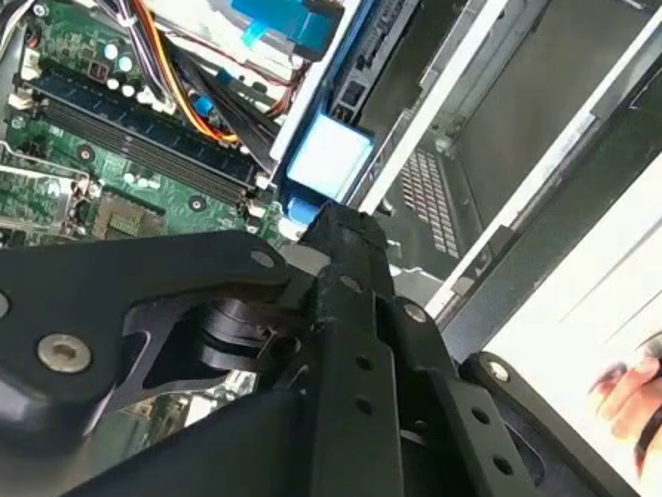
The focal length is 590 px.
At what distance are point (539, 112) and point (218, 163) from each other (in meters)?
0.176

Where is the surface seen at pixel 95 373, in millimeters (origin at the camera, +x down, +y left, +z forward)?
(16, 29, 72)

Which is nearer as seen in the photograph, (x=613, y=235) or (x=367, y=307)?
(x=367, y=307)

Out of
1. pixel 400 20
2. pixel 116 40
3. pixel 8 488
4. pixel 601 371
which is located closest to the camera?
pixel 8 488

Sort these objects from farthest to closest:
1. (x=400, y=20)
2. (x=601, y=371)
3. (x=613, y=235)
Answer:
(x=601, y=371), (x=613, y=235), (x=400, y=20)

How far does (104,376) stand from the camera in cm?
7.2

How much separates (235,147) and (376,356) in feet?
0.857

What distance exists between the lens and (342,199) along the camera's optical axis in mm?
217

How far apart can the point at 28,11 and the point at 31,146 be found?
80 millimetres

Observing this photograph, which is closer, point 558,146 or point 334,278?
point 334,278

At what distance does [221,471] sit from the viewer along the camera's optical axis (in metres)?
0.071

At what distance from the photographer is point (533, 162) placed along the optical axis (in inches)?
10.12

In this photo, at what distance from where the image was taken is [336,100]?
0.668ft

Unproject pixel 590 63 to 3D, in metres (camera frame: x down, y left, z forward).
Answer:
(-0.072, -0.100, 0.233)

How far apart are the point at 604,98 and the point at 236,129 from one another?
166 millimetres

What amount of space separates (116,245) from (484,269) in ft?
0.499

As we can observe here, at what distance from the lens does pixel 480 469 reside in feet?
0.276

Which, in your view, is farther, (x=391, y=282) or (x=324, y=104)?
(x=324, y=104)

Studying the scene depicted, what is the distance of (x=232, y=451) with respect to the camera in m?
0.075

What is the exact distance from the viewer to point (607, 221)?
15.90 inches

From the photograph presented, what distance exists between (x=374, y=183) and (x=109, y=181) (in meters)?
0.228

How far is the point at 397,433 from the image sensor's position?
0.083 metres

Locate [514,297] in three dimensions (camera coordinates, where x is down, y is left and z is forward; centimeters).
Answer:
(1.8, -6.7, 21.8)
